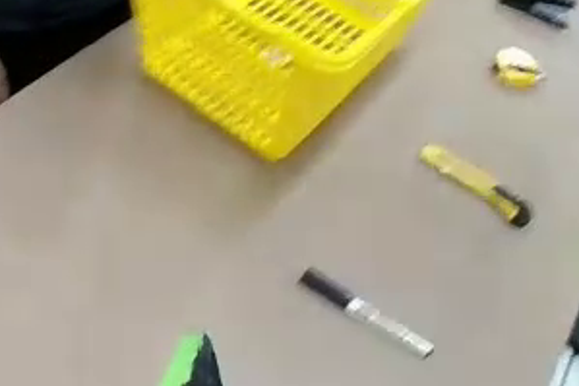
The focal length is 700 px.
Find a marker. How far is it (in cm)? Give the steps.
Position in the image: (318, 282)
Opposite edges: (303, 273), (428, 354)
Apparent size = √((428 − 303)² + (354 − 273)²) = 149 px
Real size ≈ 13.7 cm
Depth = focal length × real size ÷ apparent size = 700 × 13.7 ÷ 149 = 64.4 cm
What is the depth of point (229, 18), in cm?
58.6
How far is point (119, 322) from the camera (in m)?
0.542
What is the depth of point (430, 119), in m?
0.833
